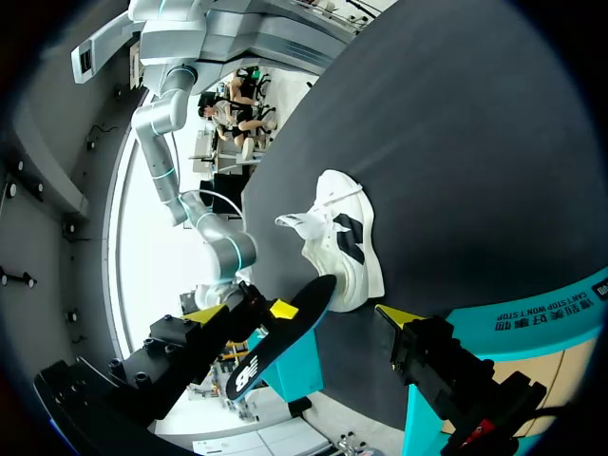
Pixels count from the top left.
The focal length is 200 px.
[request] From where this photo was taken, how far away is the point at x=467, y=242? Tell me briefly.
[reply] Roughly 0.212 m.
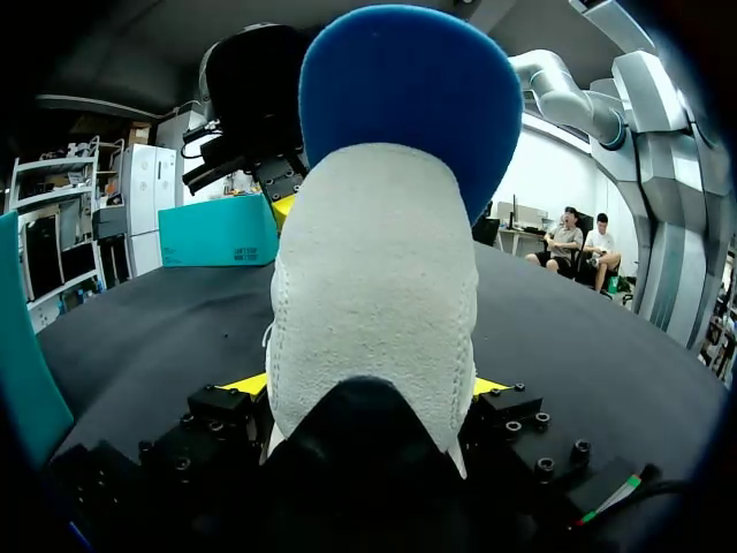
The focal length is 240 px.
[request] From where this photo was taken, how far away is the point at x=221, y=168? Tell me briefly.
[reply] Roughly 0.123 m.
